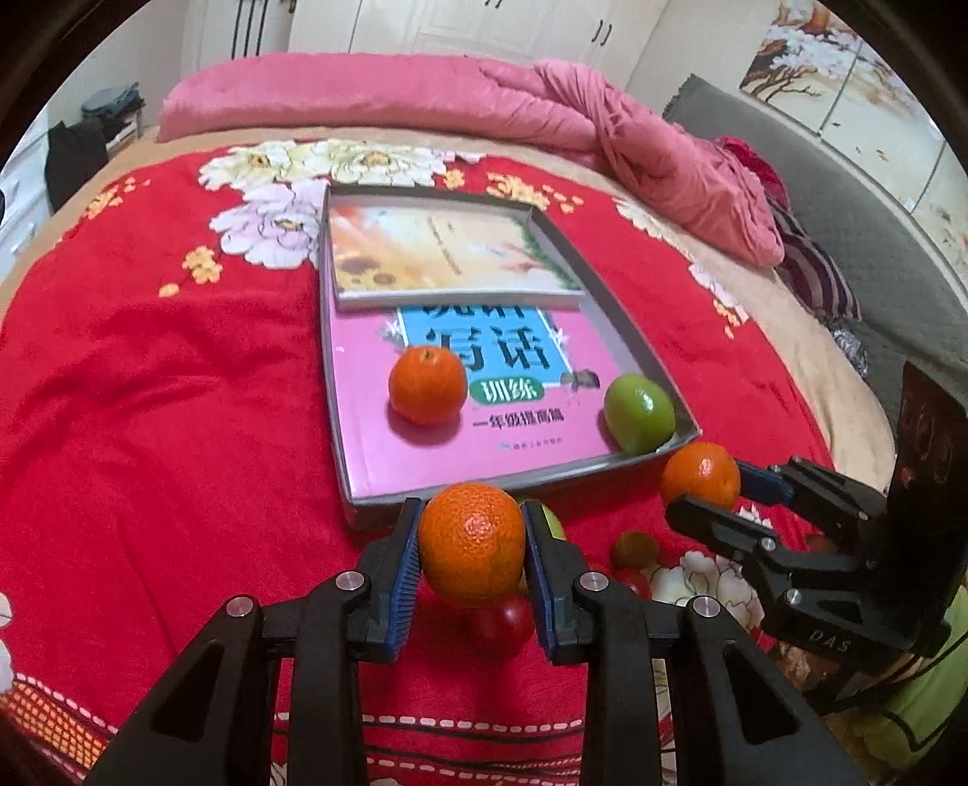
[request] How broad is the orange at (472, 528)?
[reply] 2.9 centimeters
[request] How do the pink quilt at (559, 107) and the orange at (472, 528) compare, which is closer to the camera?
[reply] the orange
